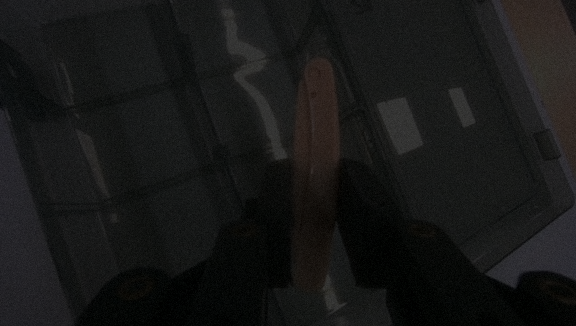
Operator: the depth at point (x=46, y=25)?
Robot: 144 millimetres
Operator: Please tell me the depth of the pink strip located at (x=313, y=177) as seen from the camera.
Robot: 86 millimetres
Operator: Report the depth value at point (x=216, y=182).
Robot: 152 millimetres
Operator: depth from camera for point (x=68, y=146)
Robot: 140 millimetres
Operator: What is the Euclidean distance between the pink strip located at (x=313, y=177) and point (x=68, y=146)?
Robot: 125 millimetres
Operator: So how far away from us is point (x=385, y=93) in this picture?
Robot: 179 millimetres
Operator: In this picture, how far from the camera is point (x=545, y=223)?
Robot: 176 millimetres
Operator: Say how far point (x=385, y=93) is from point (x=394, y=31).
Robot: 42 millimetres
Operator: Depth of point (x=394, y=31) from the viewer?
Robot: 185 millimetres
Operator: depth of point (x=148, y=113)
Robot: 149 millimetres
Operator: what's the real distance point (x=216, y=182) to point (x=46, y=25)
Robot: 113 millimetres
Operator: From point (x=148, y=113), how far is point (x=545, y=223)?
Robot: 235 millimetres
